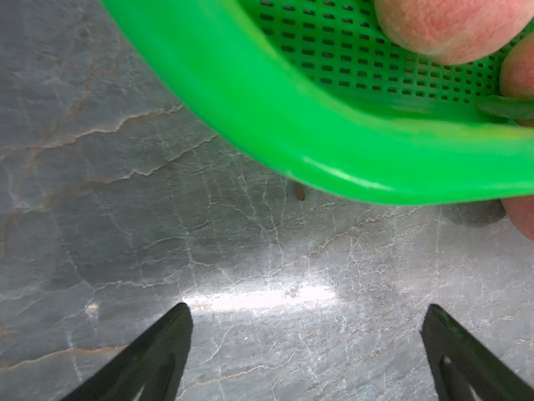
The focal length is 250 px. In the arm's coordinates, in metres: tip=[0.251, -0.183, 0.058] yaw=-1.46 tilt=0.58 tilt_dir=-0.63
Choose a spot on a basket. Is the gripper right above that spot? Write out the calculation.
Basket: pixel (237, 66)
Spot straight below the gripper: (269, 269)
Gap right in the picture ≈ -0.031 m
Gap up in the picture ≈ 0.070 m
Picture right, in the arm's axes = (cos(yaw), sin(yaw)) = (cos(-1.46), sin(-1.46)) = (0.111, -0.994)
Picture up, in the arm's axes = (-sin(yaw), cos(yaw)) = (0.994, 0.111)
Move = gap right * picture right + gap up * picture up = -0.031 * (0.111, -0.994) + 0.070 * (0.994, 0.111) = (0.066, 0.039) m
Goal = tip + move = (0.251, -0.183) + (0.066, 0.039) = (0.317, -0.144) m
Distance to move = sqrt(0.066^2 + 0.039^2) = 0.077 m
Lined up (within 0.02 m)? 0.077 >= 0.02, so no
